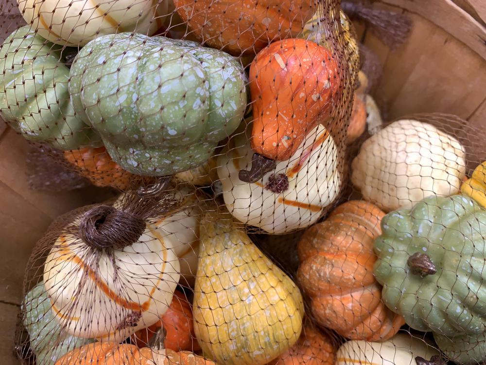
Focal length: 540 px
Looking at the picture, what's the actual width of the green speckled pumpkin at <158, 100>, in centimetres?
8.2 centimetres.
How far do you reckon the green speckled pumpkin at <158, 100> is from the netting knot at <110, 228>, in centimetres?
7.8 centimetres.
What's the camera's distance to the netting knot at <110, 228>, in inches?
11.2 inches.
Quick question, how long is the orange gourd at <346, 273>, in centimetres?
8.2 centimetres.
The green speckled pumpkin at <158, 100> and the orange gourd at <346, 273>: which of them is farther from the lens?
The orange gourd.
